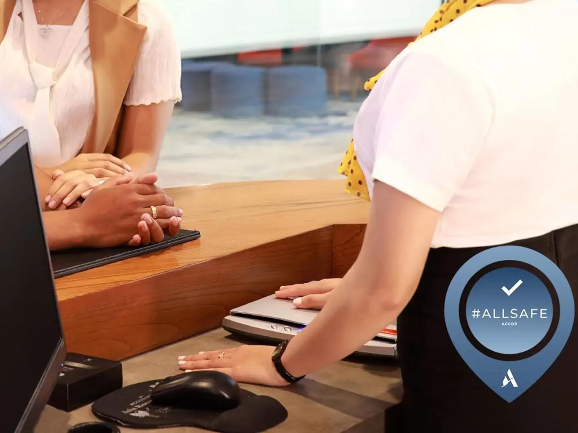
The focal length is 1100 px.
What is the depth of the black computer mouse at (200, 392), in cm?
165.5
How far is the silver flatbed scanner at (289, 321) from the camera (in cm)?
201.8
